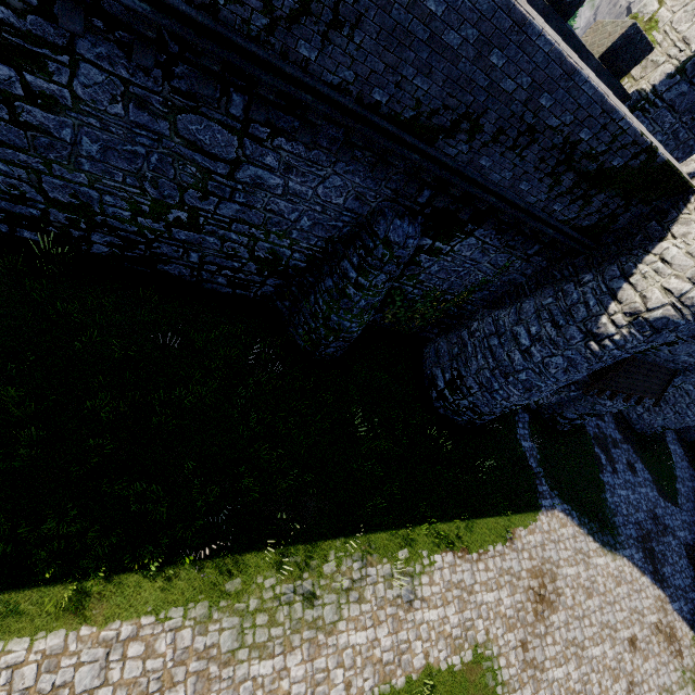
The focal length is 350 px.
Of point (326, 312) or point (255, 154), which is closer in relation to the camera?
point (255, 154)

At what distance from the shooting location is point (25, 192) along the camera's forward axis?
8.23 metres

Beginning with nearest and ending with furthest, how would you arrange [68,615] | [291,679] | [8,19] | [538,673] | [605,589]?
[8,19]
[68,615]
[291,679]
[538,673]
[605,589]

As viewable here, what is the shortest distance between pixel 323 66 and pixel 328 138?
169 cm

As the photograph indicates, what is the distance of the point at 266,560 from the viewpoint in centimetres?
949

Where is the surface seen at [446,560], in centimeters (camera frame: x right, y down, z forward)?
(351, 754, 1228)

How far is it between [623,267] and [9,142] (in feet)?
51.5

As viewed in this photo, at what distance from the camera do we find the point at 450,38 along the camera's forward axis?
584 cm

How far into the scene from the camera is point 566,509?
17.2 m

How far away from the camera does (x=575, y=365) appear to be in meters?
11.6

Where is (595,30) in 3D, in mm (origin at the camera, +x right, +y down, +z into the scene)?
(7364, -9394, 10312)

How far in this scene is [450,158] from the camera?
787 cm

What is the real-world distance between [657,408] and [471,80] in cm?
2801

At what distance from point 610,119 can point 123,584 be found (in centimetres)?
1482

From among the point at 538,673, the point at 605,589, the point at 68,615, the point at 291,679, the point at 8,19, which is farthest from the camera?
the point at 605,589

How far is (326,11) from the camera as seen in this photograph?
5375mm

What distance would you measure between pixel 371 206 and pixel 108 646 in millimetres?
11886

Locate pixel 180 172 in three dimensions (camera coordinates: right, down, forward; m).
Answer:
(-3.89, -4.10, 8.12)

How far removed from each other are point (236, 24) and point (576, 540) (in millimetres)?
21988

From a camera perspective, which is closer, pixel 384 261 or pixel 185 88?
pixel 185 88

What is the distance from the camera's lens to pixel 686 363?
1480cm

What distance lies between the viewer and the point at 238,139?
24.8ft

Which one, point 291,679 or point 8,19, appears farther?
point 291,679
